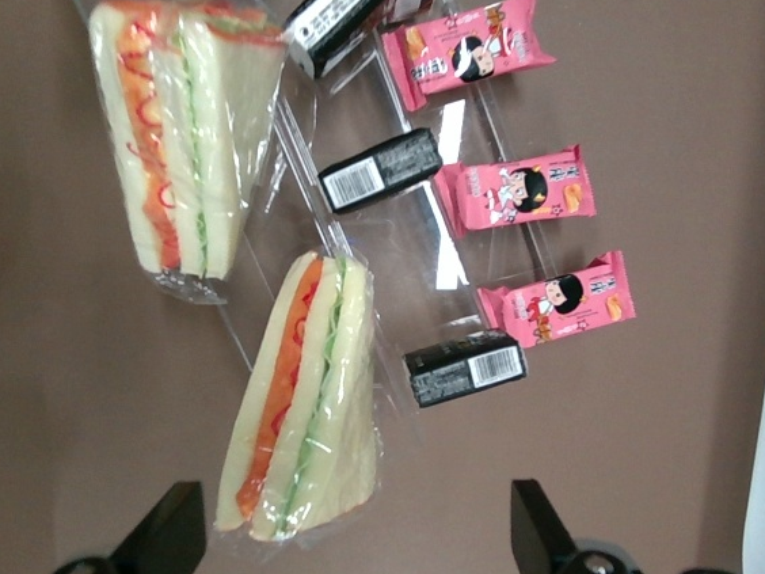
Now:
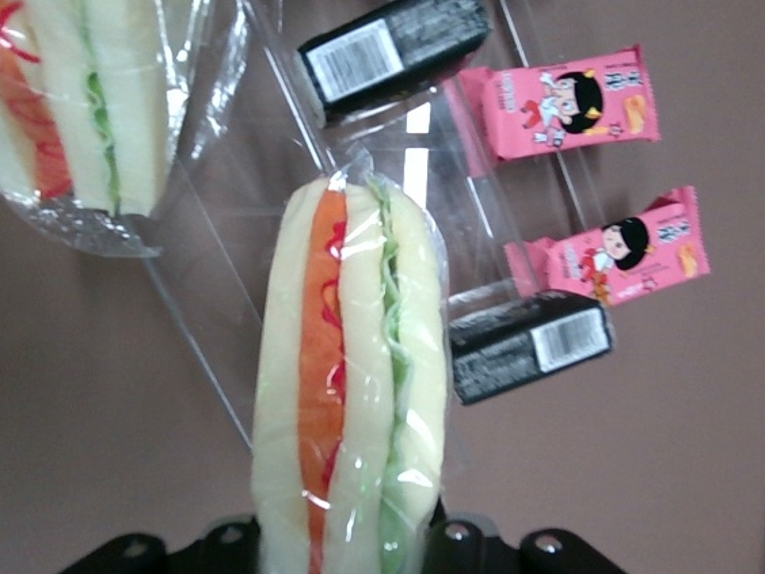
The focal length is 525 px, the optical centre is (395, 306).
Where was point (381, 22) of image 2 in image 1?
[371, 158]
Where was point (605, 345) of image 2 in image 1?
[520, 371]
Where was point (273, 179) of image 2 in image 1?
[305, 234]
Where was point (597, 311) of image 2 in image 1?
[515, 348]
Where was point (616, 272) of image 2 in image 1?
[556, 315]
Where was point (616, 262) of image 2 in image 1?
[556, 307]
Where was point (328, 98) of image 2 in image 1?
[336, 206]
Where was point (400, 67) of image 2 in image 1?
[383, 186]
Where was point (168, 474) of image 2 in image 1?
[219, 448]
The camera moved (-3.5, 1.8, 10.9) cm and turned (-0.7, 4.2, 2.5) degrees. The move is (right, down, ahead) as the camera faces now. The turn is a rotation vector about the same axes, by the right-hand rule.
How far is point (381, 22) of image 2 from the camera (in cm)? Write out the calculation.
In image 1: (371, 158)
Lens distortion: small
Corrected for the turn = (371, 158) rotated by (0.7, -4.2, -2.5) degrees = (325, 152)
Parallax in y = 152 − 22 = 130 px
Pixels from centre = 152 − 306 = -154 px
Depth = (focal length × move down − pixels from centre × move ahead) / parallax = (525 × 1.8 − (-154) × 10.9) / 130 = (945 − (-1678.6)) / 130 = 2623.6 / 130 = 20.2 cm
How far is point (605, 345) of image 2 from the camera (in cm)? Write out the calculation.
In image 1: (520, 371)
Lens distortion: small
Corrected for the turn = (520, 371) rotated by (0.7, -4.2, -2.5) degrees = (482, 359)
Parallax in x = 482 − 605 = -123 px
Pixels from centre = 482 − 395 = 87 px
Depth = (focal length × move right − pixels from centre × move ahead) / parallax = (525 × (-3.5) − 87 × 10.9) / (-123) = (-1837.5 − 948.3) / (-123) = -2785.8 / (-123) = 22.6 cm
